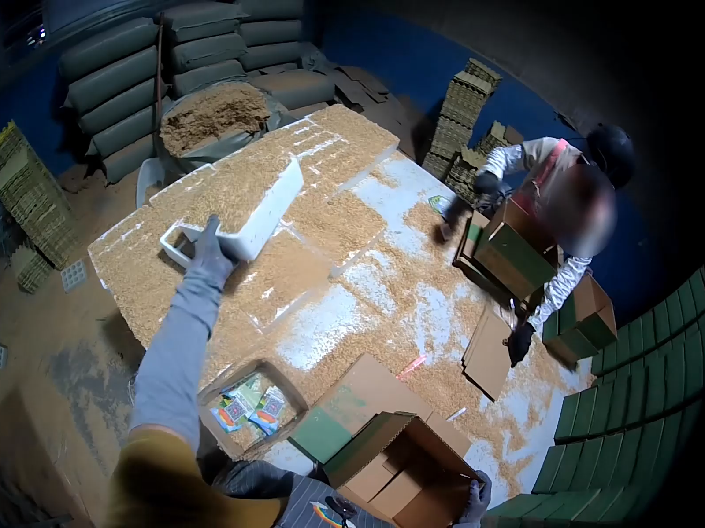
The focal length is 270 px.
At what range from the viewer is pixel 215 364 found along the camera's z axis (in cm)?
49.3

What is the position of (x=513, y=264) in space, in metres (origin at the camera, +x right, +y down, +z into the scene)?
(0.534, 0.003, 0.778)

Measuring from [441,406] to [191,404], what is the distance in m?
0.623

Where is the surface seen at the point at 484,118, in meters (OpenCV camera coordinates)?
(1.178, -1.213, 1.869)

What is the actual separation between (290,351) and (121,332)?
3.770ft

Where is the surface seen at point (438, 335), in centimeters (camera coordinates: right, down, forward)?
(26.0, 21.0, 76.1)

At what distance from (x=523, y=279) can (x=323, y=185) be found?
74.2 cm

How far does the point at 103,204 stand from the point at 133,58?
1159 mm

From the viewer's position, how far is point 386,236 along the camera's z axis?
895 mm

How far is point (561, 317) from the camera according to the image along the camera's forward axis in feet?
2.610

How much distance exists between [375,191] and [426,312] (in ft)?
1.572

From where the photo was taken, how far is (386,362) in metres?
0.664

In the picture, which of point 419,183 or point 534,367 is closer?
point 534,367

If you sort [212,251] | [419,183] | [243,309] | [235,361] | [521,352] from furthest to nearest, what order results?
[419,183] → [521,352] → [243,309] → [235,361] → [212,251]

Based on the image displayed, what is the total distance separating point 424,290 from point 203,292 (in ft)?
2.133

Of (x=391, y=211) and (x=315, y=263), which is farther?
(x=391, y=211)

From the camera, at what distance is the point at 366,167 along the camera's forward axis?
0.963m

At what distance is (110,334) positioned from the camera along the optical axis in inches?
39.27

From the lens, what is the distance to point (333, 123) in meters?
1.043

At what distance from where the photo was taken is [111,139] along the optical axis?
1219mm

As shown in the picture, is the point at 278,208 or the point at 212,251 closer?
the point at 212,251

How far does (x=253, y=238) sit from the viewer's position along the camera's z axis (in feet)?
1.508

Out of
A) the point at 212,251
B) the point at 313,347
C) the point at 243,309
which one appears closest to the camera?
the point at 212,251
